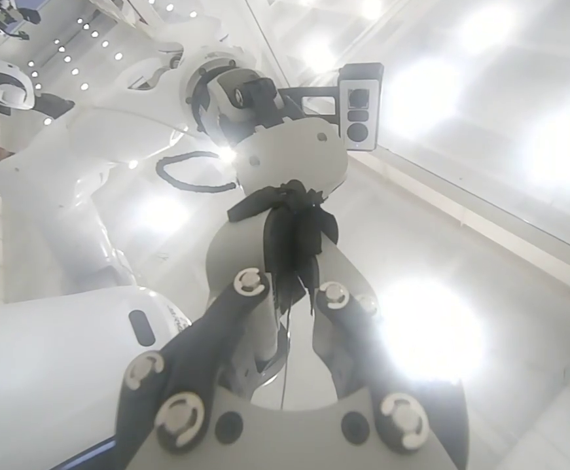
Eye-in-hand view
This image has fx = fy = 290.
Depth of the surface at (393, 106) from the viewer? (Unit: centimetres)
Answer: The camera is 288.7 centimetres from the surface at (393, 106).
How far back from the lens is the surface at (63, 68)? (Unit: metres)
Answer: The surface at (63, 68) sits about 5.564 metres away.
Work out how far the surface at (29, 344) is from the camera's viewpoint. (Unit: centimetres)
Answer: 28.5 centimetres.
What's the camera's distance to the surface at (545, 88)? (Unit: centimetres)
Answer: Approximately 224.4 centimetres.
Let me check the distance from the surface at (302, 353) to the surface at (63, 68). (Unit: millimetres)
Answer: Approximately 6672 millimetres.
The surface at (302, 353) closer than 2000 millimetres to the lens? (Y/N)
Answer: N
